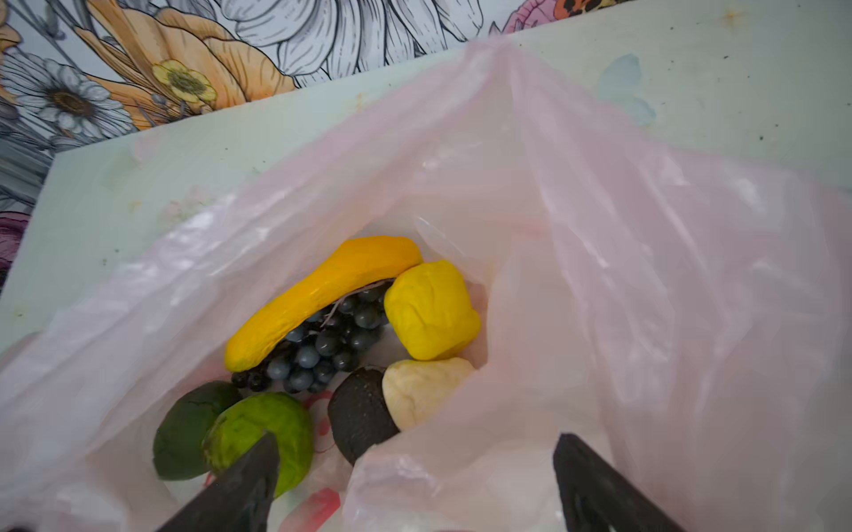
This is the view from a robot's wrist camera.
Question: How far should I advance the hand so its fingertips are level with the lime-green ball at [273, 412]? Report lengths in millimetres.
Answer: 98 mm.

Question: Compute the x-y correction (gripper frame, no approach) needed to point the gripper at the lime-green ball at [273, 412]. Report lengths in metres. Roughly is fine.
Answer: Left 0.11 m and down 0.10 m.

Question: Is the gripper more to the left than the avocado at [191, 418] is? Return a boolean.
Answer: False

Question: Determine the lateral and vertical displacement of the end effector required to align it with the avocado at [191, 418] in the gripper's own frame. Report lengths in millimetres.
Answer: Left 187 mm and down 116 mm.

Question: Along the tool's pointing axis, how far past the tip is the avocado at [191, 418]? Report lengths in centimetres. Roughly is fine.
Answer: 11 cm.

